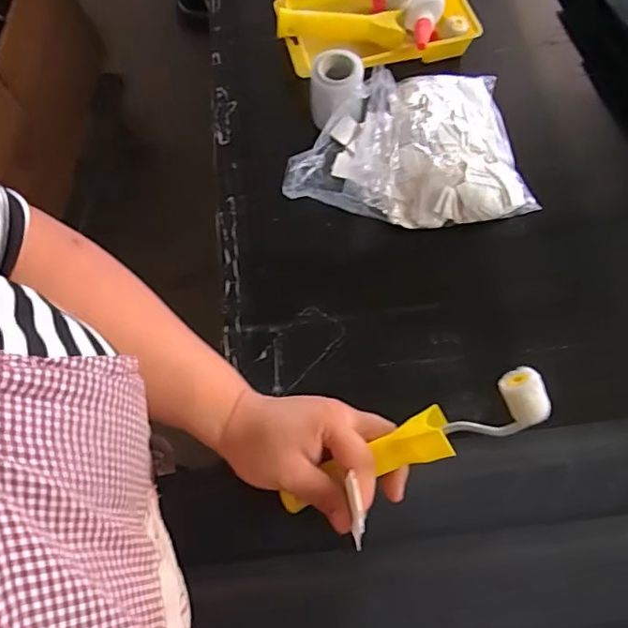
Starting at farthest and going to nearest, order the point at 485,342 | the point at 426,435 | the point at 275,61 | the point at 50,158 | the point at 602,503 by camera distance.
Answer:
the point at 275,61 > the point at 50,158 > the point at 485,342 > the point at 602,503 > the point at 426,435

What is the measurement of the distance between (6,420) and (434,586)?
12.48 inches

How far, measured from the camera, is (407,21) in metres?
0.585

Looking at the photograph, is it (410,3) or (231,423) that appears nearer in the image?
(231,423)

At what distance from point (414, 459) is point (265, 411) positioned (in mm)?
111

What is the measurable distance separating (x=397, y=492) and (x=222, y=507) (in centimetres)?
13.8

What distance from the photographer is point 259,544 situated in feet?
1.362

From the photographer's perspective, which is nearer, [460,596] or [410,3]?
[460,596]

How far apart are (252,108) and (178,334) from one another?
169.6cm

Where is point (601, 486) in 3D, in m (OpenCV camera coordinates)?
(0.225, 0.135, 0.416)

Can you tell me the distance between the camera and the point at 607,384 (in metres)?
0.453

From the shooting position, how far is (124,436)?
0.265 meters

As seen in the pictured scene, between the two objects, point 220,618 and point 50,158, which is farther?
point 50,158

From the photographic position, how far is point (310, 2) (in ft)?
2.023

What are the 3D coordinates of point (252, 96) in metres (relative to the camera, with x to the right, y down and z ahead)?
(-0.212, -0.754, 1.866)

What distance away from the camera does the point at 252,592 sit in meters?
0.403

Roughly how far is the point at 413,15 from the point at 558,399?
429mm

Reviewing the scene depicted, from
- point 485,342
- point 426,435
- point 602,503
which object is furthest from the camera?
point 485,342

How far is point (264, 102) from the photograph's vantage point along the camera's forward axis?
1900 mm

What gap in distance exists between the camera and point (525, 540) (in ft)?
1.317

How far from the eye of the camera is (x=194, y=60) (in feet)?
6.182

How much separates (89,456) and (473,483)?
0.298 m

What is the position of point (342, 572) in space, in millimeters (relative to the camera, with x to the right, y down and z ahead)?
(22, 195, 403)
